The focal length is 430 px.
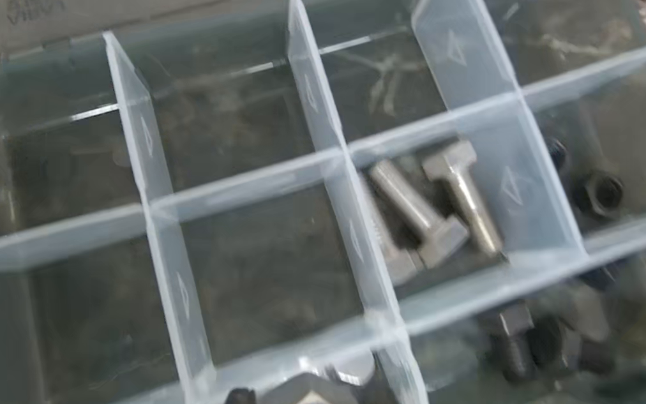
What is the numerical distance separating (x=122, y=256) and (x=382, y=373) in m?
0.127

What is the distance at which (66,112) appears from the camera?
197 mm

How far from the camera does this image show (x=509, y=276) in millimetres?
177

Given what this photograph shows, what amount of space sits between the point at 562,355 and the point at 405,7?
0.162 meters

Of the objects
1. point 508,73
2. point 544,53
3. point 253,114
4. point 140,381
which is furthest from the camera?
point 544,53

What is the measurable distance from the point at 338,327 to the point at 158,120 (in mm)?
125

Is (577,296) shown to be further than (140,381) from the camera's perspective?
Yes

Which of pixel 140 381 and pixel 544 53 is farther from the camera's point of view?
pixel 544 53

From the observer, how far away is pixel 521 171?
7.16 inches

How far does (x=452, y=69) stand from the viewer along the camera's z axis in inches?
8.10

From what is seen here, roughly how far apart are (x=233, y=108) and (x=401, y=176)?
8.8 centimetres

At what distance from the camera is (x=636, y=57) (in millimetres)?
184

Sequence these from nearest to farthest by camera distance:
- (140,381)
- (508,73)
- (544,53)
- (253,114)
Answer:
(508,73) → (140,381) → (253,114) → (544,53)

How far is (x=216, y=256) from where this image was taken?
0.202 m

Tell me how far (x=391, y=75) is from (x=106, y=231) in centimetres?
15.2

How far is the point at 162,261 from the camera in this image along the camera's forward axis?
144 mm

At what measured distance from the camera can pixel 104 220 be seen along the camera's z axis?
0.478ft

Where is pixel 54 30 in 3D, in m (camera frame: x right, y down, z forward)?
(-0.136, -0.081, 0.209)

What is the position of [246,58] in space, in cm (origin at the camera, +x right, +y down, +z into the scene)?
(-3.7, -6.6, 20.6)

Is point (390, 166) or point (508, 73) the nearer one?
point (508, 73)

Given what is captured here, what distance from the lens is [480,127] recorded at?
0.625ft

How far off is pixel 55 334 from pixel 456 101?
8.27 inches

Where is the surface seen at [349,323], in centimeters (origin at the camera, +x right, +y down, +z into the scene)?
(1.2, 5.1, 20.4)
